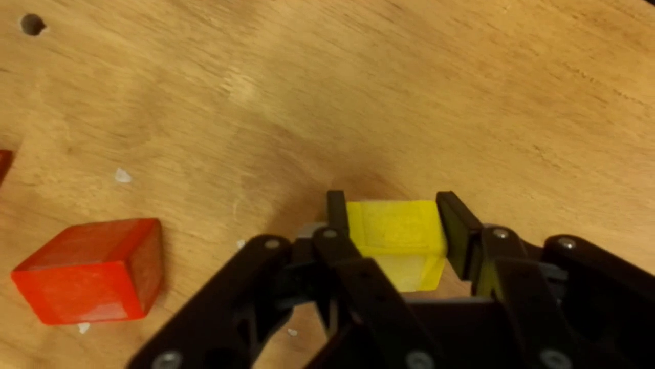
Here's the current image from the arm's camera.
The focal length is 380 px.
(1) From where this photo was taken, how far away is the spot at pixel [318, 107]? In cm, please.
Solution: 18.3 cm
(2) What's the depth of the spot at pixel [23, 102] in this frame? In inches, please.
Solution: 6.7 in
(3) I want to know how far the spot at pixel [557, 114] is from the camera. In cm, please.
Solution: 19.6 cm
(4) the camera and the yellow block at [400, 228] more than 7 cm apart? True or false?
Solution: True
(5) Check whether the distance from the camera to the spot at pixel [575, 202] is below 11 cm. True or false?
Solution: False
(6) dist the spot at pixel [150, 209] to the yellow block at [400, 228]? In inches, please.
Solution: 4.6 in
